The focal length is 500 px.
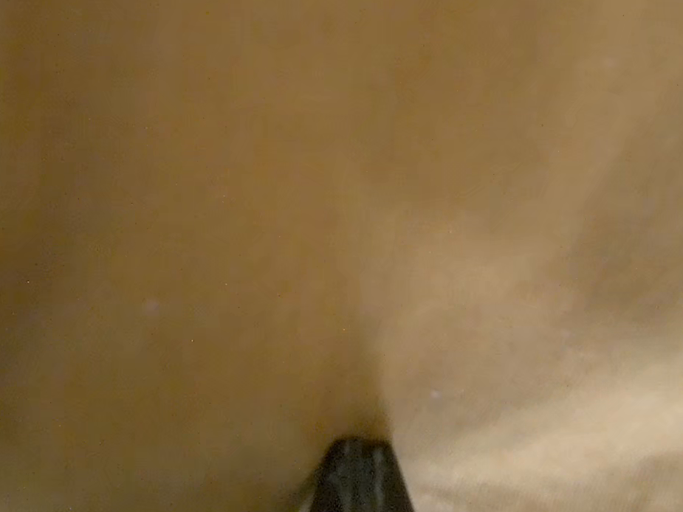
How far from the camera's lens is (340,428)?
9.9 centimetres

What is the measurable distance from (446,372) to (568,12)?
0.063 meters

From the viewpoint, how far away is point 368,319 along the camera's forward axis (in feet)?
0.295

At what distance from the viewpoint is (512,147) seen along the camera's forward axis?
0.080 m

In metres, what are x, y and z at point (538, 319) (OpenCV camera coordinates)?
(0.037, 0.011, 0.094)

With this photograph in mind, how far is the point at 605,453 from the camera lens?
10.6cm

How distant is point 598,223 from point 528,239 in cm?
1.3

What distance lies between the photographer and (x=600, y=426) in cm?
10.4

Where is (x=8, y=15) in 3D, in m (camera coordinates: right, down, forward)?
(-0.046, -0.031, 0.066)

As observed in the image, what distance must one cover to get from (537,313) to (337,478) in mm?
45

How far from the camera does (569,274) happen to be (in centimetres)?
9.0

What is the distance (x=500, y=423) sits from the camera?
0.335ft

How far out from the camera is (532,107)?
7.8 centimetres

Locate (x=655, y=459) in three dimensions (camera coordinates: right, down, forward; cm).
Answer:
(6.5, 3.9, 10.7)

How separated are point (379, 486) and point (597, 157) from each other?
0.063m

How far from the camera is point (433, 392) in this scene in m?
0.098
